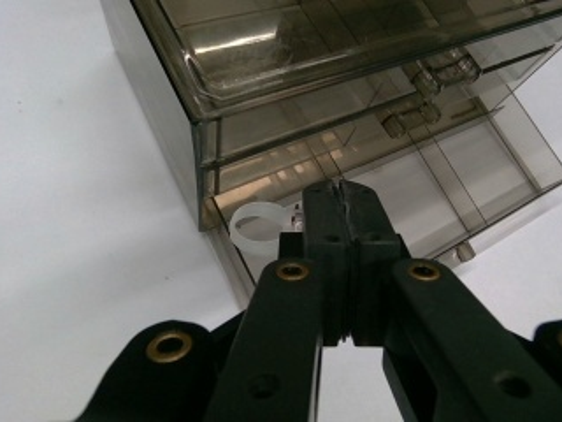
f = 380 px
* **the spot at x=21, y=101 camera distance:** 21.9 cm.
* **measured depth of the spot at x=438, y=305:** 6.4 cm.
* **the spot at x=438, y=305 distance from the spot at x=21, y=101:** 24.2 cm.
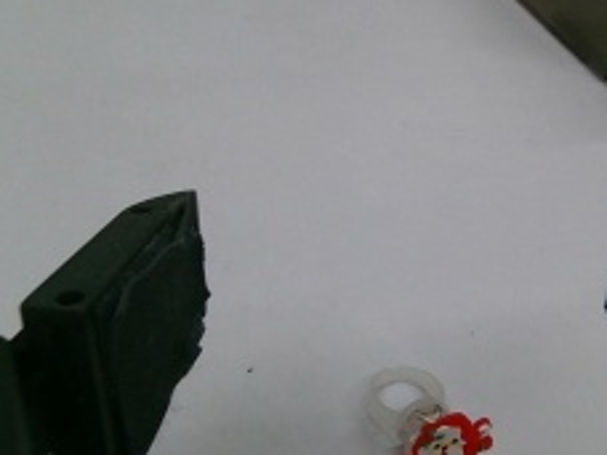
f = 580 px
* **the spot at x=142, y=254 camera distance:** 8.4 cm.
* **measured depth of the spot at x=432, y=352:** 16.6 cm.
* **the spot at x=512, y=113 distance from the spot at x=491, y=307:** 11.2 cm.
